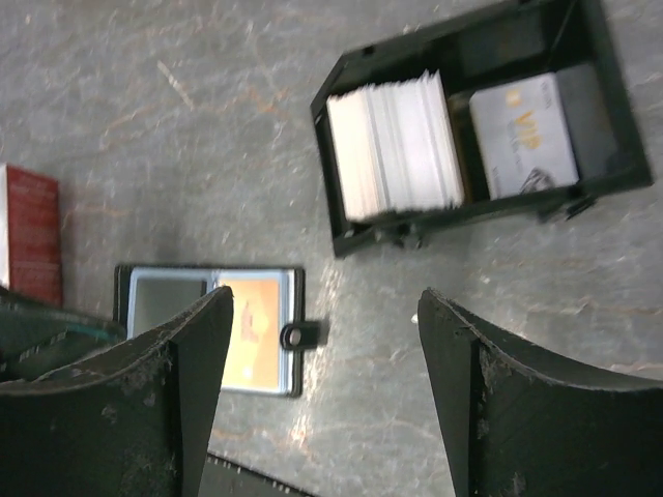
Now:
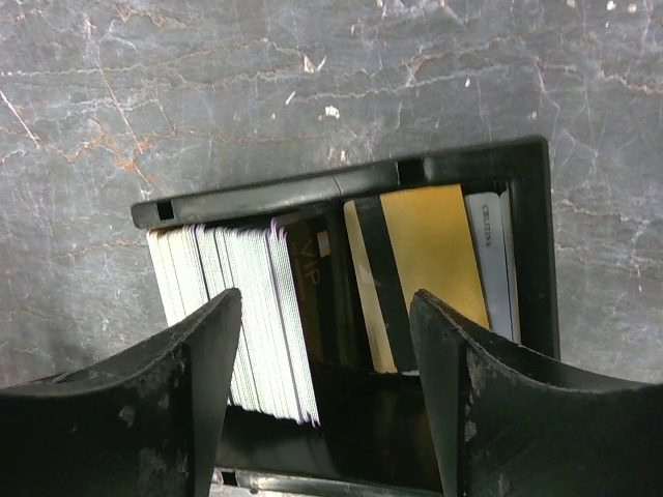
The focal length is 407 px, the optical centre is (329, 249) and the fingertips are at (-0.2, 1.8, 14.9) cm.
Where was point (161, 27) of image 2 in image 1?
[305, 21]
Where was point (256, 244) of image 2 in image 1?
[414, 91]
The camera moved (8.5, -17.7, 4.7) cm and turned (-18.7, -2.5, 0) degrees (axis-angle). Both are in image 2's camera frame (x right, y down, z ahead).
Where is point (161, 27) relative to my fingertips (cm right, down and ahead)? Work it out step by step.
Match in image 1: (305, 21)
Lens distortion: small
With the camera's turn undone = (305, 21) rotated by (18.7, 2.5, 0) degrees = (318, -202)
Parallax in y = -202 − 27 = -229 px
Pixels from centre = -202 − 249 = -451 px
Depth = (focal length × move down − pixels from centre × move ahead) ÷ parallax = (407 × (-17.7) − (-451) × 4.7) ÷ (-229) = (-7203.9 − (-2119.7)) ÷ (-229) = -5084.2 ÷ (-229) = 22.2 cm
Right of the camera ≈ -9.3 cm
Down from the camera ≈ -12.3 cm
From the fingertips = (right, down, depth) − fingertips = (-9.3, -12.3, 22.2) − (-0.2, 1.8, 14.9) = (-9.1, -14.1, 7.3) cm
Is that point where the fingertips would close? no
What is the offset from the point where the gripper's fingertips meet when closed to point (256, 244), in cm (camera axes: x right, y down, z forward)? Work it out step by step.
Match in image 1: (414, 91)
Lens distortion: small
With the camera's turn undone = (414, 91) rotated by (18.7, 2.5, 0) degrees = (454, -95)
Parallax in y = -95 − 244 = -339 px
Pixels from centre = -95 − 249 = -344 px
Depth = (focal length × move down − pixels from centre × move ahead) ÷ parallax = (407 × (-17.7) − (-344) × 4.7) ÷ (-339) = (-7203.9 − (-1616.8)) ÷ (-339) = -5587.1 ÷ (-339) = 16.5 cm
Right of the camera = (x − centre x) × depth ÷ focal length = (256 − 329) × 16.5 ÷ 407 = -3.0 cm
Down from the camera = (y − centre y) × depth ÷ focal length = (244 − 249) × 16.5 ÷ 407 = -0.2 cm
From the fingertips = (right, down, depth) − fingertips = (-3.0, -0.2, 16.5) − (-0.2, 1.8, 14.9) = (-2.8, -2.0, 1.6) cm
Is that point where the fingertips would close? no
